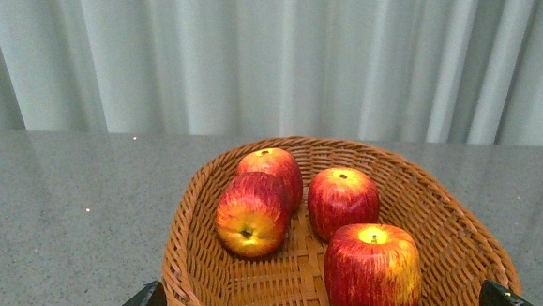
Prompt: Is the gap between the fingertips and the red apple @ (x=371, y=258) smaller than 10 inches? Yes or no?
Response: Yes.

Prompt: What is the forward (approach-axis) distance from the jaw tips to the yellow-streaked apple @ (x=252, y=206)? No need to be exact.
Response: 7 inches.

Prompt: Test item: indicate whether the yellow-streaked apple @ (x=252, y=206) is located left or right of the gripper.
Response: Left.

